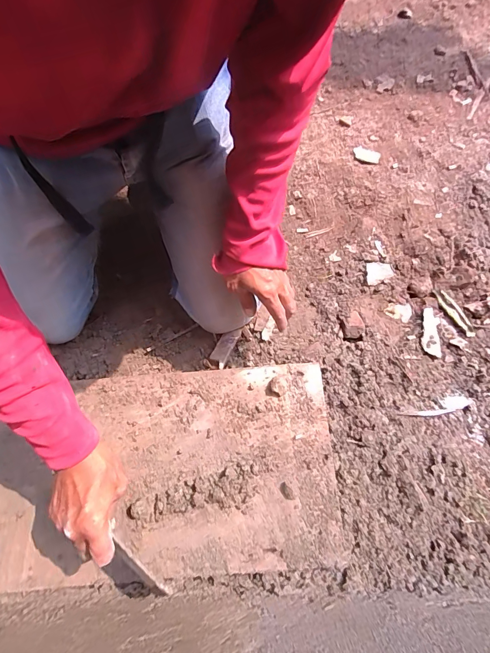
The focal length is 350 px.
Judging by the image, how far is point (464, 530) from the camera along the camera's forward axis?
1.733 ft

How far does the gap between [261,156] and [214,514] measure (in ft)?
1.658

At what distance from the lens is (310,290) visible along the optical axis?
68.7 centimetres

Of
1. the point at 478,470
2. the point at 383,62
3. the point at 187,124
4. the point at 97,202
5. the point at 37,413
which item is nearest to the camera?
the point at 37,413

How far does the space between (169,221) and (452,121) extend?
0.756 m

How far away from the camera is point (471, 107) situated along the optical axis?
2.793 ft

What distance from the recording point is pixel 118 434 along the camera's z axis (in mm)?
570

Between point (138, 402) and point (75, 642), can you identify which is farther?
point (138, 402)

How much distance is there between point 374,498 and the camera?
21.62 inches

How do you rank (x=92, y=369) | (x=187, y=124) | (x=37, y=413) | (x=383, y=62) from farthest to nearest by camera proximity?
(x=383, y=62) → (x=92, y=369) → (x=187, y=124) → (x=37, y=413)

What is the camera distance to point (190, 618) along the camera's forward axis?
0.434 metres

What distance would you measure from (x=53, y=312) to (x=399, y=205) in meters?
0.719

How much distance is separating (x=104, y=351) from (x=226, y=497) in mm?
353

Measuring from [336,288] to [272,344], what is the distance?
0.175 m

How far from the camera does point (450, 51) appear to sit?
0.915 meters

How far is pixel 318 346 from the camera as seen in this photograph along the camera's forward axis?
63.5 cm

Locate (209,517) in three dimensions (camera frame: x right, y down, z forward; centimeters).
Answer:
(-5.5, 29.3, 53.2)

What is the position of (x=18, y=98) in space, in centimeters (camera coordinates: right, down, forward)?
(-16.7, -16.9, 25.5)

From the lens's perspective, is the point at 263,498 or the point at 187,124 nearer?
the point at 187,124

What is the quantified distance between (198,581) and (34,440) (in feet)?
1.115

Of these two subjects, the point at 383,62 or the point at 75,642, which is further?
the point at 383,62

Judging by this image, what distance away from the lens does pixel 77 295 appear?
613 mm

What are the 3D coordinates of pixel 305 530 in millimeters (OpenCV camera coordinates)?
(91, 307, 522)
